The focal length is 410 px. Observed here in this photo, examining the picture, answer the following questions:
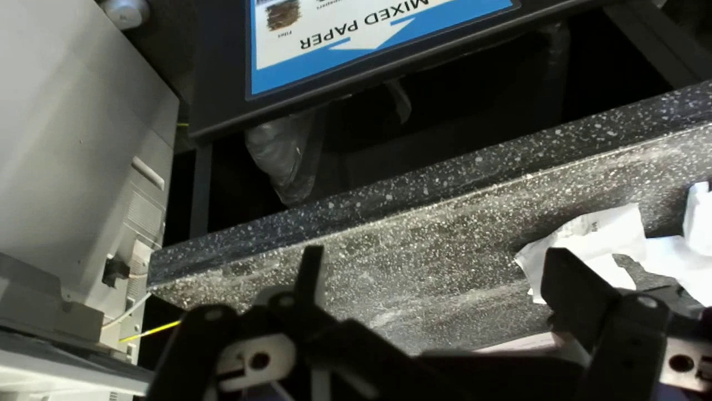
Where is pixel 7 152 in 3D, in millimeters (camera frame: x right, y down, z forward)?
(-515, -74, 600)

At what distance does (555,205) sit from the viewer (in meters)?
0.317

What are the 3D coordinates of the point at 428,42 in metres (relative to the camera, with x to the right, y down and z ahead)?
(0.069, -0.158, 0.404)

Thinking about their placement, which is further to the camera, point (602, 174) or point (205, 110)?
point (205, 110)

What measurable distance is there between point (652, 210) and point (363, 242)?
0.251 meters

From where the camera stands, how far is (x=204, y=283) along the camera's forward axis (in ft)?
1.083

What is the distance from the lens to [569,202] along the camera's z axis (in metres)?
0.317

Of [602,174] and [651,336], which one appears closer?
[651,336]

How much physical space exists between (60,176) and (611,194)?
30.76 inches

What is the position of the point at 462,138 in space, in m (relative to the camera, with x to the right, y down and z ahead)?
(0.202, -0.125, 0.791)

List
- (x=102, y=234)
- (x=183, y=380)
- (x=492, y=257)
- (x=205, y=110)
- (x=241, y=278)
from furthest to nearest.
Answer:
(x=102, y=234), (x=205, y=110), (x=492, y=257), (x=241, y=278), (x=183, y=380)

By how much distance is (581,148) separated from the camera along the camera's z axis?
0.284m

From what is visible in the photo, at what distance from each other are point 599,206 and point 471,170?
0.389ft

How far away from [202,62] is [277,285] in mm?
302

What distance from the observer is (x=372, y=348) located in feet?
0.290

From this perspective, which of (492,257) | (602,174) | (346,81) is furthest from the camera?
(346,81)

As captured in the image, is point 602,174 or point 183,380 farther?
point 602,174

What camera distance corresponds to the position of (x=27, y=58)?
0.683m

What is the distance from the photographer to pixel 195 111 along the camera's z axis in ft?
1.478

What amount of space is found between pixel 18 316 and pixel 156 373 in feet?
1.571

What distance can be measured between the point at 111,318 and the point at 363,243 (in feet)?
1.953

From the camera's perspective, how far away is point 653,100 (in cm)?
28.7

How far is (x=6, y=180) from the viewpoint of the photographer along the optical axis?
0.586 m
